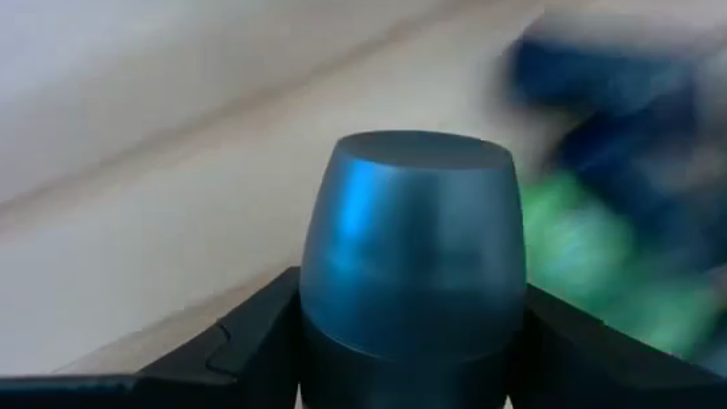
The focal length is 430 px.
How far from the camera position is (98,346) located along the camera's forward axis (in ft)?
0.458

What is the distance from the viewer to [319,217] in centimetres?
7.7

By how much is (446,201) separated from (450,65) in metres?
0.112

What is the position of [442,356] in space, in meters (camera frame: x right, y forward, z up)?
(0.013, 0.068, -0.024)

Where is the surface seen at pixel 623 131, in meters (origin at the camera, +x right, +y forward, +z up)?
(0.094, 0.157, 0.026)

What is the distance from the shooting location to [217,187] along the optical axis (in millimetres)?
147

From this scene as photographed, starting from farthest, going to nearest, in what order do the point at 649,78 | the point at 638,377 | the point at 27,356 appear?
1. the point at 649,78
2. the point at 27,356
3. the point at 638,377

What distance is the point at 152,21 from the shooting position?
14.1cm

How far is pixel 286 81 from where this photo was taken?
5.94 inches

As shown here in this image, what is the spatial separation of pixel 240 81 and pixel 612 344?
0.131 metres

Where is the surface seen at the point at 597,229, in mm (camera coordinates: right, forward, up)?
(82, 150, -9)

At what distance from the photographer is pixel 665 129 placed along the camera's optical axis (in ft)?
0.553

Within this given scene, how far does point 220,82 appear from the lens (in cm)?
14.6

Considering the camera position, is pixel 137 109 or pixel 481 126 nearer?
pixel 137 109

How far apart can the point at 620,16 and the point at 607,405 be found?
17.5 cm

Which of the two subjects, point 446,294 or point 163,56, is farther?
point 163,56

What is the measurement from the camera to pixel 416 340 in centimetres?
6.7

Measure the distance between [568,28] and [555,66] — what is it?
0.143 feet

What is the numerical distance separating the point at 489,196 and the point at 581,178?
3.88 inches

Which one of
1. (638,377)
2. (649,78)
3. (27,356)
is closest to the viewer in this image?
(638,377)

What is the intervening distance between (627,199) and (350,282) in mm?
129

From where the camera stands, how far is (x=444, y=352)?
68mm
